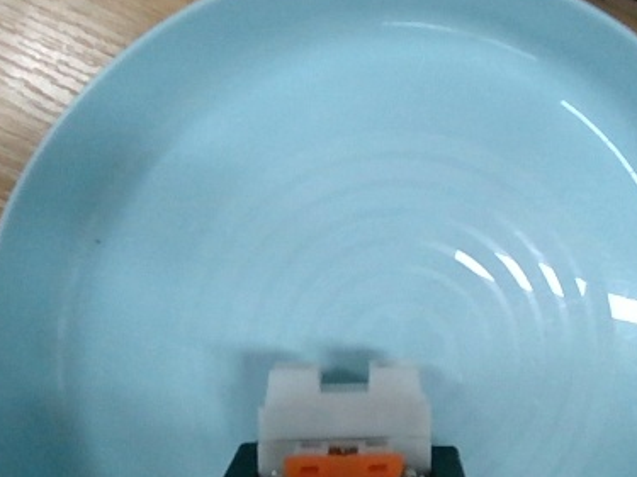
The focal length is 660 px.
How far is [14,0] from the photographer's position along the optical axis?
16.2 centimetres

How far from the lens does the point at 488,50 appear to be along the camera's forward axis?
0.154 metres

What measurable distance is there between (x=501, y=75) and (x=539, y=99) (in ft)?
0.036

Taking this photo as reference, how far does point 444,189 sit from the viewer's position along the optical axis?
0.522 ft

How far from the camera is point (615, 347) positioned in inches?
6.35

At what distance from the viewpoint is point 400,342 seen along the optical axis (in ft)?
0.528

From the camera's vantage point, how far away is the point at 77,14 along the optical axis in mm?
162

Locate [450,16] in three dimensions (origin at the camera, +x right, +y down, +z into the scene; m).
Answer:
(0.031, -0.051, 0.151)

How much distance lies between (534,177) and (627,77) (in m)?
0.032

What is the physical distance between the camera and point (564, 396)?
16.2cm

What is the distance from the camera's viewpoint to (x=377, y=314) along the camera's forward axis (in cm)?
16.1

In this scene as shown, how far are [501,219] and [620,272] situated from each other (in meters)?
0.034

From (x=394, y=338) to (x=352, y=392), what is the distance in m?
0.022

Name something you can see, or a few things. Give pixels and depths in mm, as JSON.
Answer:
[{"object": "plate", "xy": [401, 233], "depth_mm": 160}]

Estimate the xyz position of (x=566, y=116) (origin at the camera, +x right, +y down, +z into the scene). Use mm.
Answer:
(61, -30, 156)
